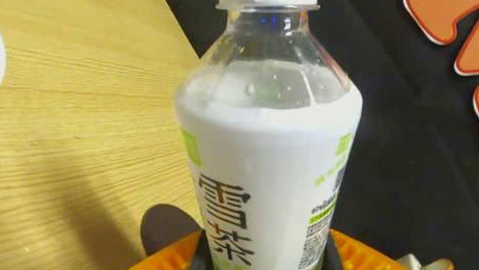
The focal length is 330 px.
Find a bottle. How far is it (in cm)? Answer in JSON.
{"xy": [268, 100], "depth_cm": 8.2}
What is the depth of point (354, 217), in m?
0.535
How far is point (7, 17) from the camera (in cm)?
24.3
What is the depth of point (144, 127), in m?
0.339
